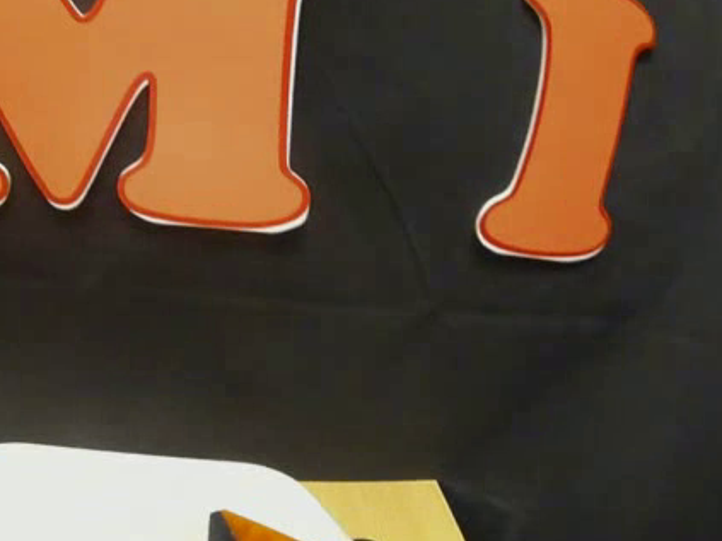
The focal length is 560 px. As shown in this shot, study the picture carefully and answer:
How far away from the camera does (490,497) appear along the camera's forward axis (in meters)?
0.59

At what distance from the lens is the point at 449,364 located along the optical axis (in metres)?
0.52

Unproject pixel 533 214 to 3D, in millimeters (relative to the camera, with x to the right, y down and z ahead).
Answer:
(164, -55, 483)

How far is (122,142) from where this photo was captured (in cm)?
37.4

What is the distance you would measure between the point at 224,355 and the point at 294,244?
135mm

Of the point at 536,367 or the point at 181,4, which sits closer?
the point at 181,4

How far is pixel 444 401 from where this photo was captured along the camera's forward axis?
539 mm

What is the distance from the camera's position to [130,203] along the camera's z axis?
0.40m

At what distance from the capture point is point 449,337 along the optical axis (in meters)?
0.51

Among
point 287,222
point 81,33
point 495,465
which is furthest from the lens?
point 495,465

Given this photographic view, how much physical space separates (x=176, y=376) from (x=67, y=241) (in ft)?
0.58

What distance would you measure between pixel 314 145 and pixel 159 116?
12.1cm

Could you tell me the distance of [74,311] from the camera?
427 millimetres

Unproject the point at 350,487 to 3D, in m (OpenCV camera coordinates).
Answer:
(0.010, 0.277, 0.600)

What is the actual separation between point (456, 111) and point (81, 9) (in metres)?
0.30

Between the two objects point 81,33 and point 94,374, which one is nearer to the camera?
point 81,33

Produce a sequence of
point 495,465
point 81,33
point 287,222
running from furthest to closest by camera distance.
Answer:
point 495,465, point 287,222, point 81,33

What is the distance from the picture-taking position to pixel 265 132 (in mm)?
401

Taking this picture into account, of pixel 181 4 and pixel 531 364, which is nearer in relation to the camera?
pixel 181 4

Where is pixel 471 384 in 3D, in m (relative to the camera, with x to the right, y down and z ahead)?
(0.120, 0.122, 0.538)

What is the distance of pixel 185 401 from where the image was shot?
0.49 meters

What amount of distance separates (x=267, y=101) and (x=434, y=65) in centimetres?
14.4

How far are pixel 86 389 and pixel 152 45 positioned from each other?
366mm
